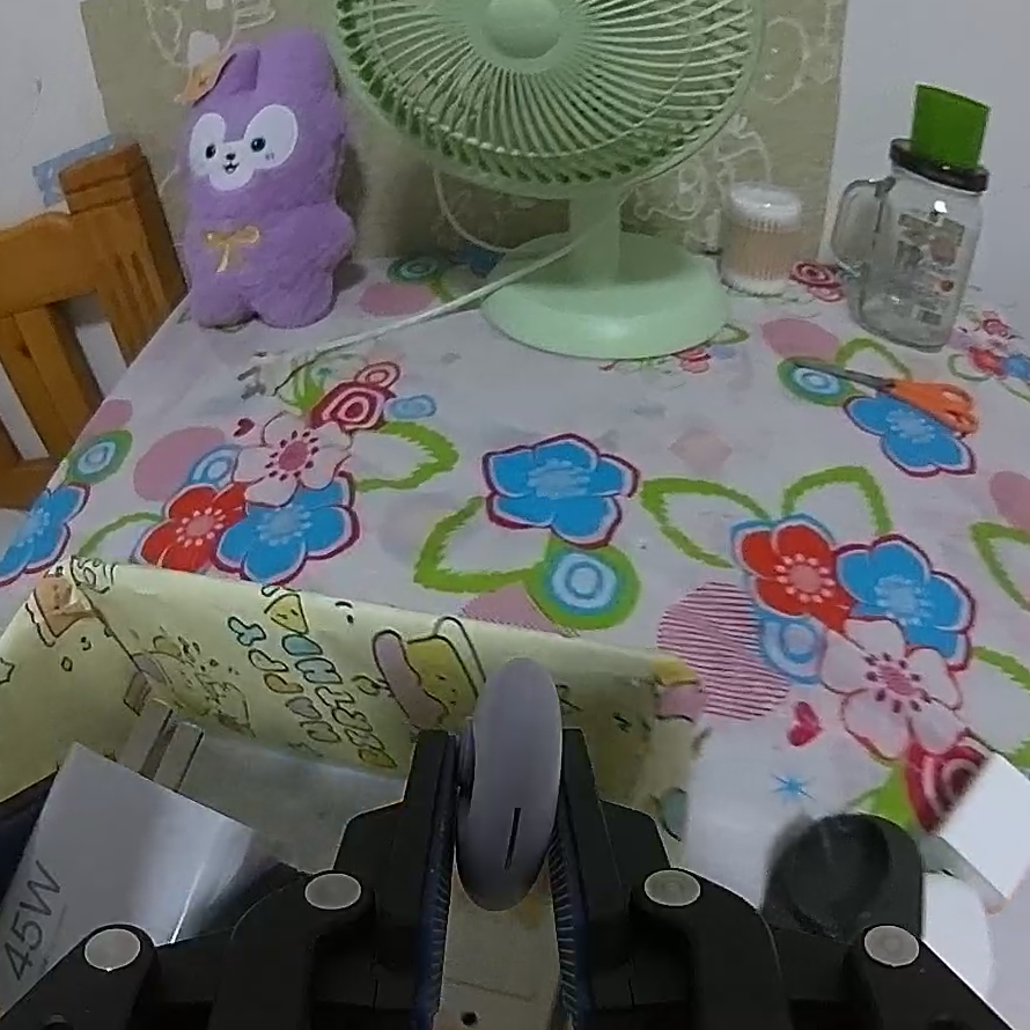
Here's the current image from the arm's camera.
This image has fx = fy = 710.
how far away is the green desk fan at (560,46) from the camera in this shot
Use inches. approx. 9.9 inches
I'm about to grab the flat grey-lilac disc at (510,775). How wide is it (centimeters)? approx. 1.2 centimeters
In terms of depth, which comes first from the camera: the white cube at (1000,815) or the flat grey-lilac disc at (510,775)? the flat grey-lilac disc
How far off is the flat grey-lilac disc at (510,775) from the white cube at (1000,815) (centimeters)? approx. 21.1 centimeters
